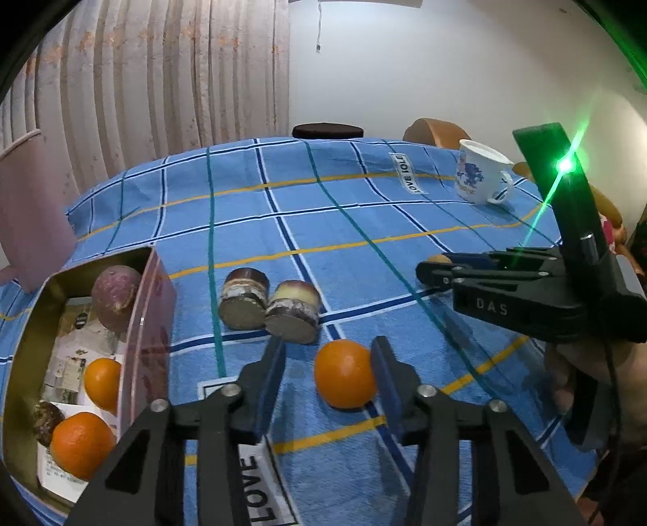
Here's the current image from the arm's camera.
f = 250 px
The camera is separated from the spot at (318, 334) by 166 mm.
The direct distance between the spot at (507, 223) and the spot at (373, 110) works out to 2311 mm.
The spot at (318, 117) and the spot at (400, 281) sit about 2560 mm from each other.
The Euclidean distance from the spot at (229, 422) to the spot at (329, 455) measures 72 mm.
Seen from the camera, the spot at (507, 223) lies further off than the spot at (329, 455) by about 213 mm.
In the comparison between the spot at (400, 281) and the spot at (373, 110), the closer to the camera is the spot at (400, 281).
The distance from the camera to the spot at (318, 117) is 2161 mm.
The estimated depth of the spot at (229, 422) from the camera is 64 mm.
